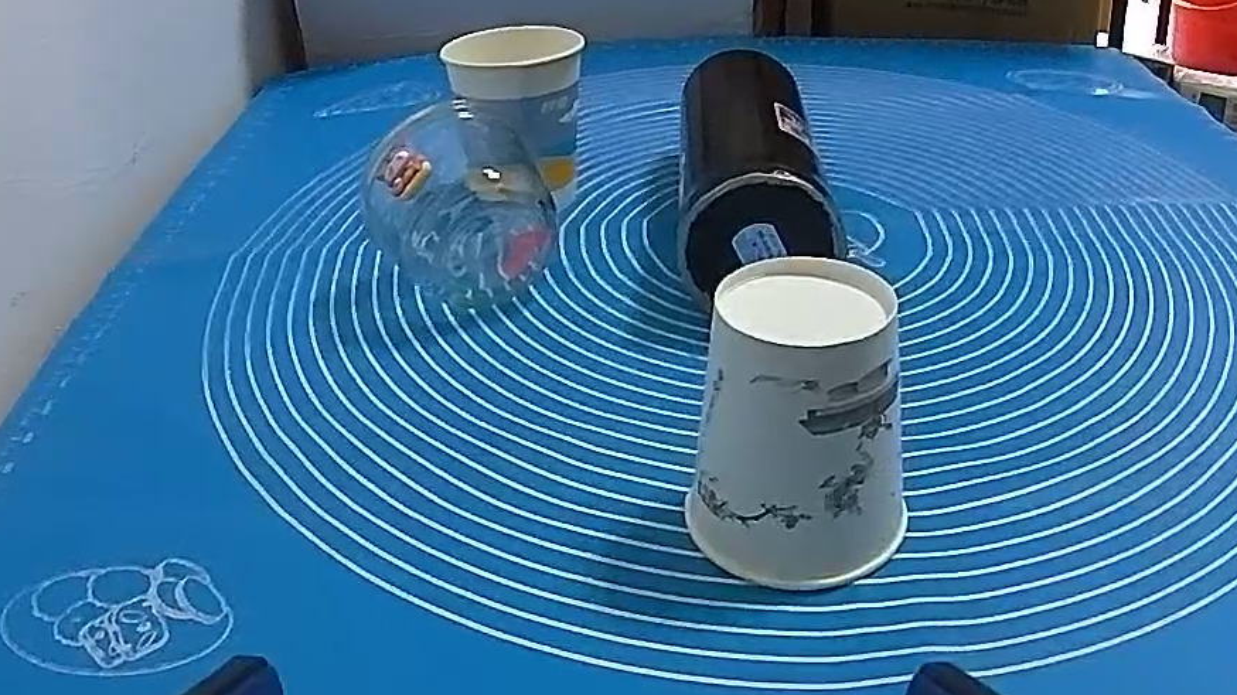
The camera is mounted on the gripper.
Query: What does the white paper cup seen at (x=796, y=497) measure across?
Result: 5.5cm
Query: What's the physical length of the white paper cup seen at (x=796, y=497)?
Result: 9.6cm
Query: Which of the two, the black cylinder seen at (x=756, y=197) or the white paper cup seen at (x=796, y=497), is further from the camera?
Result: the black cylinder
